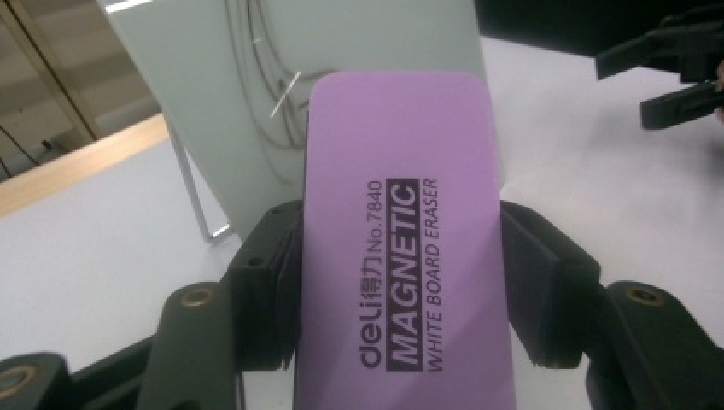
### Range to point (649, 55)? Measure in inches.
I'd say 12.3 in.

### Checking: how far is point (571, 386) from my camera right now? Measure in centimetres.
Roughly 19.7 cm from the viewpoint.

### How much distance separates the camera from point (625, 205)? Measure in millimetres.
Point (625, 205) sits about 291 mm away.

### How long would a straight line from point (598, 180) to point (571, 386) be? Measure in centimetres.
Close to 19.0 cm.

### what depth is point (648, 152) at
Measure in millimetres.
Somewhere near 338 mm.

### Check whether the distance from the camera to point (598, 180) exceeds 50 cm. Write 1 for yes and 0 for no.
0

